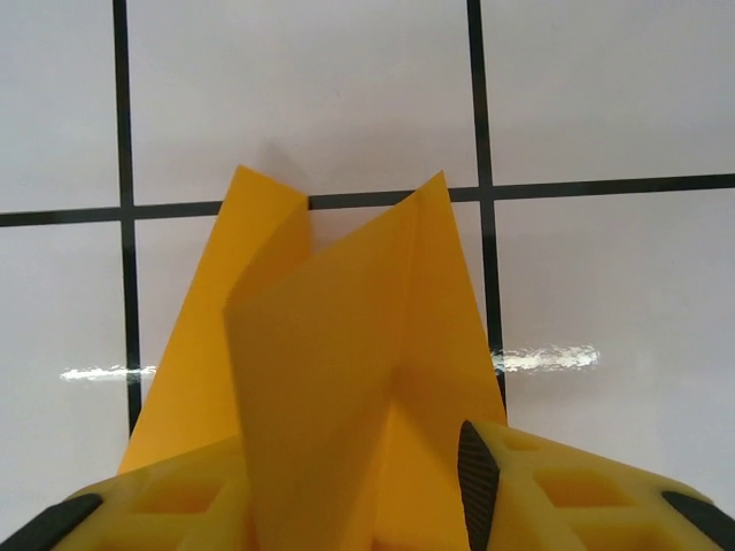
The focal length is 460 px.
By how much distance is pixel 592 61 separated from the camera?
12.6 cm

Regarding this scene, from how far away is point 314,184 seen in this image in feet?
0.41

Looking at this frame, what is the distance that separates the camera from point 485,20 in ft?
0.42

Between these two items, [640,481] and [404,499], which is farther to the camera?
[404,499]

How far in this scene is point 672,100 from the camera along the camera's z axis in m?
0.13

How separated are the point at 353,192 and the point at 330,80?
3.2 centimetres

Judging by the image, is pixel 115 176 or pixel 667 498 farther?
pixel 115 176

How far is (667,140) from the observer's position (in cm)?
12.6

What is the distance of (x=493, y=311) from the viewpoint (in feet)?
0.41

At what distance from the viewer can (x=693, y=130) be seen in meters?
0.13

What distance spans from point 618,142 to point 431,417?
0.09 meters

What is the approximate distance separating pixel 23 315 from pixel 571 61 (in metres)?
0.17

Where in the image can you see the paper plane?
(333, 344)

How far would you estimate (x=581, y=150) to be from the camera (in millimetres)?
126

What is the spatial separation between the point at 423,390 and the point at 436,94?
0.271 ft

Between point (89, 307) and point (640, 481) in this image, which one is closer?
point (640, 481)

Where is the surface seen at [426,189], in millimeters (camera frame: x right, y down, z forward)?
(16, -25, 125)

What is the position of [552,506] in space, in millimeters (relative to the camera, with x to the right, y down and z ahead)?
(25, 30, 60)
